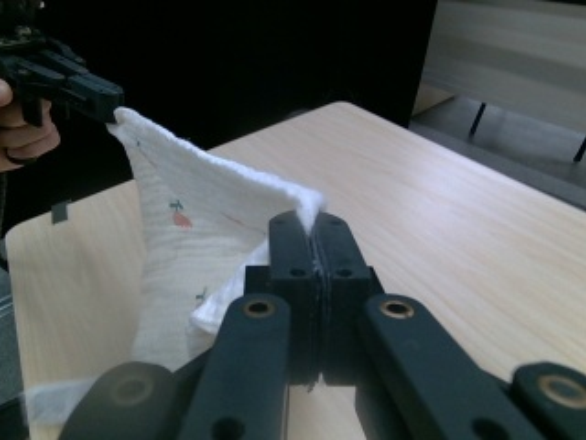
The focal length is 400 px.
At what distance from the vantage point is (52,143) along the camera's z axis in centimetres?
33.5

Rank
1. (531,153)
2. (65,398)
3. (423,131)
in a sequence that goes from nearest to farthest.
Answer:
(65,398), (531,153), (423,131)

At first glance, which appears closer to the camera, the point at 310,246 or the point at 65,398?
the point at 310,246

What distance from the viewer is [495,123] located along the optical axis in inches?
81.83

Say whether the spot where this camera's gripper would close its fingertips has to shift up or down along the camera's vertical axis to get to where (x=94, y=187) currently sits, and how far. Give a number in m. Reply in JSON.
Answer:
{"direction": "up", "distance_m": 0.111}

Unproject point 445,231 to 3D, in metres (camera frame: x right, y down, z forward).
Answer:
(0.176, 0.014, 0.470)

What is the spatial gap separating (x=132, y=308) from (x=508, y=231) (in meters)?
0.423

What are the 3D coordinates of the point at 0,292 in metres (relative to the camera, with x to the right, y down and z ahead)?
(-1.032, 0.256, 1.340)

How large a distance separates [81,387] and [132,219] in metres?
0.241

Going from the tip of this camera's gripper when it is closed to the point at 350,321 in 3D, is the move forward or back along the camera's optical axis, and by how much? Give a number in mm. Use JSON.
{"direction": "back", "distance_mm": 33}

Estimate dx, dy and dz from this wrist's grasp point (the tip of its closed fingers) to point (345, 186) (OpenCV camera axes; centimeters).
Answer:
(6.8, -5.3, 43.9)

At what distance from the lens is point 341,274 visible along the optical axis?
83 mm

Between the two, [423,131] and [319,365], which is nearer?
[319,365]

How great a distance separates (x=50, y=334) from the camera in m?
0.389

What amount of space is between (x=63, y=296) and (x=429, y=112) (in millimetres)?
2117

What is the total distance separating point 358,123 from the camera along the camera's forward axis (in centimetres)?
68.8

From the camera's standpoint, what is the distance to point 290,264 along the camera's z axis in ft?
0.275

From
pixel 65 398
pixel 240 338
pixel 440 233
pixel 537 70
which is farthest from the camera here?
pixel 537 70

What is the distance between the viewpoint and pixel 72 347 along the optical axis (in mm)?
376

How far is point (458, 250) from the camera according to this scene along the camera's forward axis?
44.6 cm

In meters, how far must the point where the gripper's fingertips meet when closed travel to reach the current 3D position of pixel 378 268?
0.334

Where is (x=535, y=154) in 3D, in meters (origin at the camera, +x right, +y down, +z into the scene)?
(1.085, -0.292, 1.839)

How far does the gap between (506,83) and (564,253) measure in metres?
1.400

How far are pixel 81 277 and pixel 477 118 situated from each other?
209.0 cm

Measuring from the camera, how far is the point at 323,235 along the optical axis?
97mm

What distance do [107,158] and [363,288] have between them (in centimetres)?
131.1

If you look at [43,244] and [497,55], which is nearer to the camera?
[43,244]
